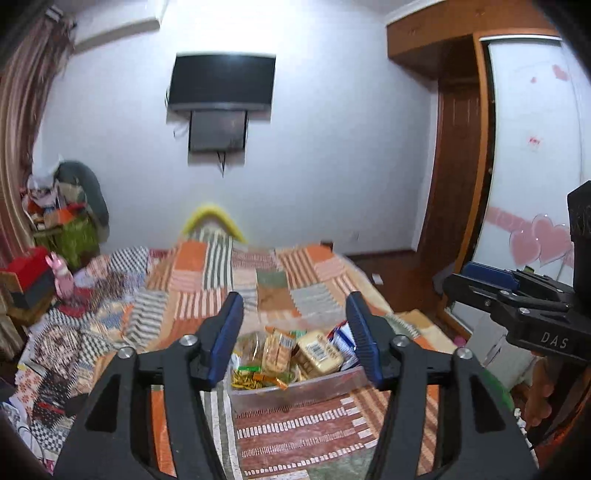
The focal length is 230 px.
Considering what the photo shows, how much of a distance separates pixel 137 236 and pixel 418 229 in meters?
2.688

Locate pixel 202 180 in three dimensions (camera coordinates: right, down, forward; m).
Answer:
(-0.669, -0.415, 1.481)

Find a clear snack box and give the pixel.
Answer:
(295, 393)

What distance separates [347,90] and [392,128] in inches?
21.85

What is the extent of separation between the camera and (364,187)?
1911 mm

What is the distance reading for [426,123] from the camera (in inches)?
73.53

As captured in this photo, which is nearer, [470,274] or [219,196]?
[470,274]

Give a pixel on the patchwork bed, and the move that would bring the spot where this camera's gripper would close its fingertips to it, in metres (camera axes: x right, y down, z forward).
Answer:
[207, 295], offset (-0.280, 0.143, 0.525)

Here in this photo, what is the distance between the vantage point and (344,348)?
1.058 feet

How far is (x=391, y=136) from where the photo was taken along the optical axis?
5.907 ft

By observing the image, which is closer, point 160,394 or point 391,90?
point 160,394

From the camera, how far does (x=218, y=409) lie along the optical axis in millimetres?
287

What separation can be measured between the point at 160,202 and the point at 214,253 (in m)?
0.931

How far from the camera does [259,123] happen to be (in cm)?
145.9

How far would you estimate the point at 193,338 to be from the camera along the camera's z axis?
0.254 ft

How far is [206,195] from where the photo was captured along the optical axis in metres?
1.529

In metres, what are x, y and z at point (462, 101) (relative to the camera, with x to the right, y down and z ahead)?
(1.579, -1.308, 1.430)

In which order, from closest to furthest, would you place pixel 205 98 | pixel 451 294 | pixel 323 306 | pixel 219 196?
pixel 451 294 < pixel 323 306 < pixel 205 98 < pixel 219 196

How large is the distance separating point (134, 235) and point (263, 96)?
1401mm
